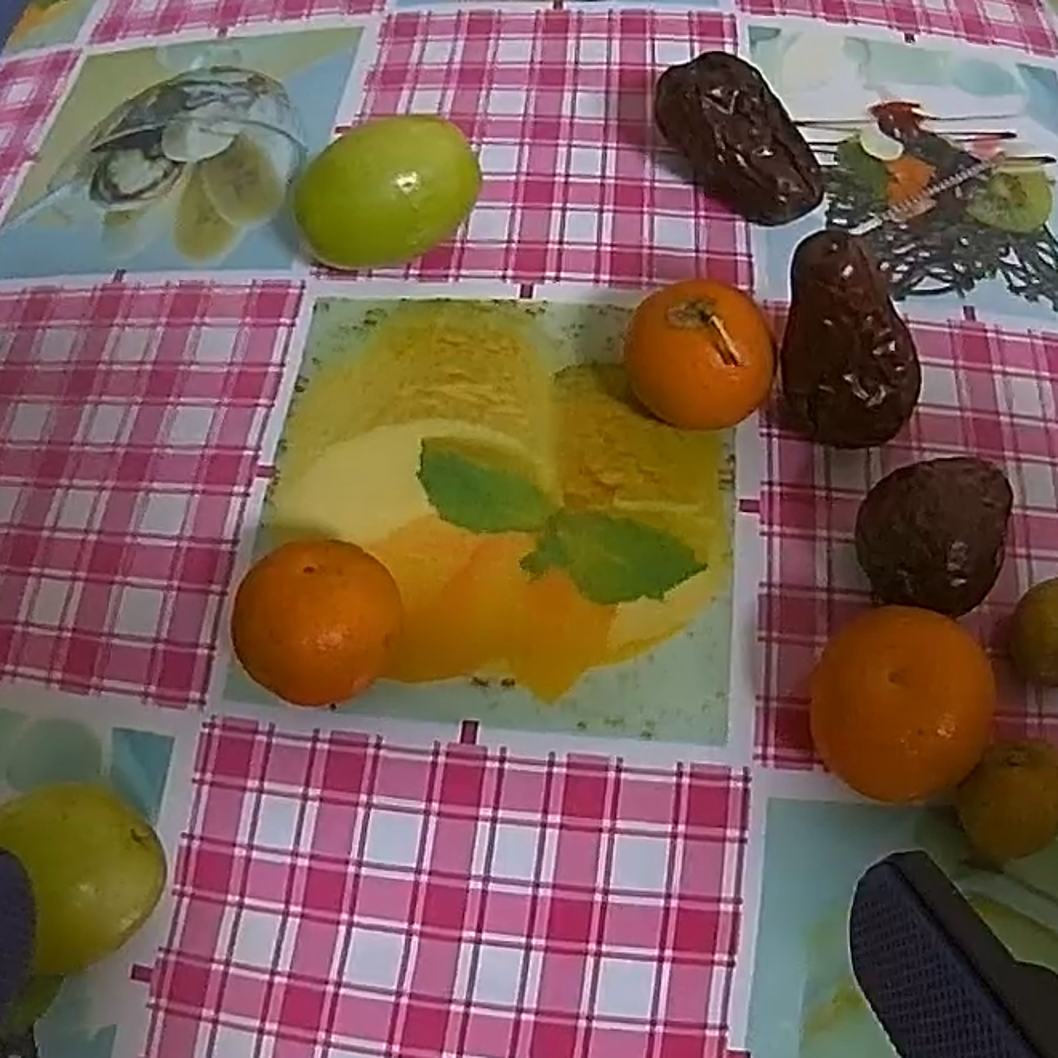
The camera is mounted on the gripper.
If someone meant to list the orange at (901, 690) and the green fruit at (386, 191) from right to left but mistakenly went left to right, which would they name first, the green fruit at (386, 191) or the orange at (901, 690)? Answer: The green fruit.
If this image were a map with north pointing up, which of the green fruit at (386, 191) or the orange at (901, 690) would lie further north? Answer: The green fruit.
Suppose someone exchanges the positions of the orange at (901, 690) and the green fruit at (386, 191); where would the green fruit at (386, 191) sit relative to the orange at (901, 690) in the photo, left or right? Answer: Right.
